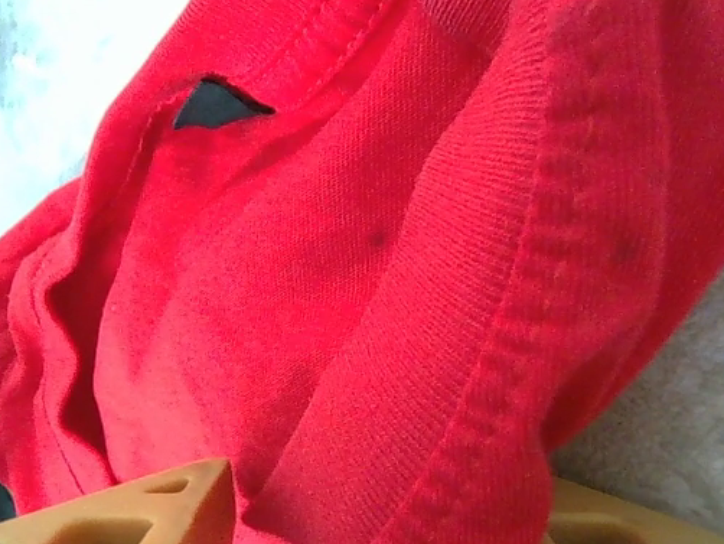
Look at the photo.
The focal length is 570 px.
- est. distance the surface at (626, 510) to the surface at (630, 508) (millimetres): 1
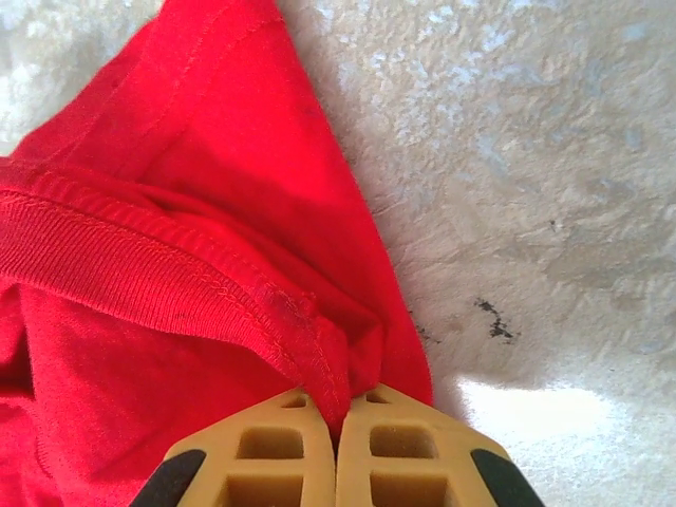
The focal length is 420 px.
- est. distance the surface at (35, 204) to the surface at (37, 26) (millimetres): 75
